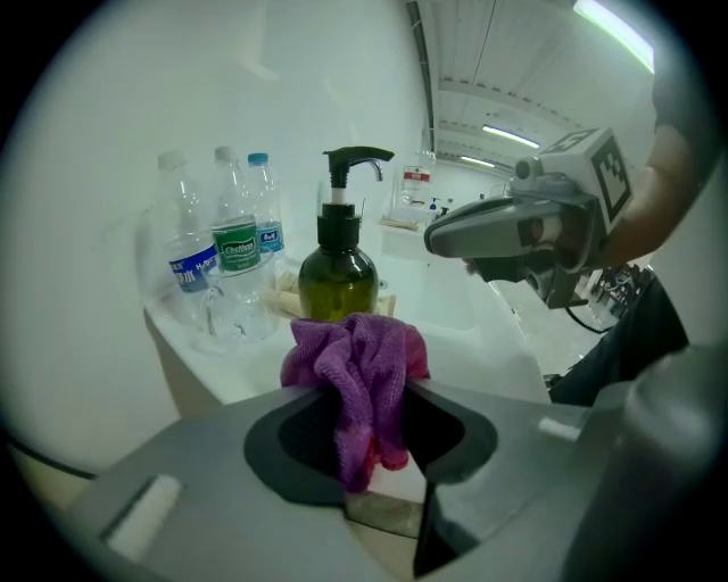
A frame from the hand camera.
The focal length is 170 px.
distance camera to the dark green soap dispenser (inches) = 4.2
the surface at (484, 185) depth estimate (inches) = 173.4
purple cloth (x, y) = (363, 367)
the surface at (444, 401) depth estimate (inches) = 2.4
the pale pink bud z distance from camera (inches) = not in view
